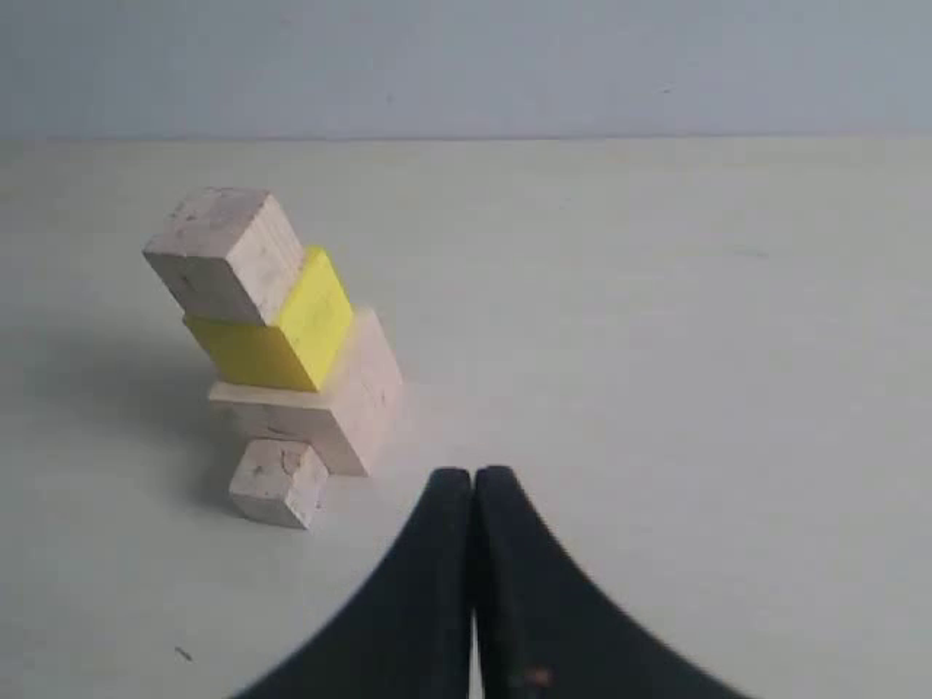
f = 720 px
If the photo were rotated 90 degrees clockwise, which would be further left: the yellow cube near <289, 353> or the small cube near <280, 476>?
the small cube
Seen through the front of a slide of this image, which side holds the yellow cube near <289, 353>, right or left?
left
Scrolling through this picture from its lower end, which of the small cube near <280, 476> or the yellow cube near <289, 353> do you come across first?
the small cube
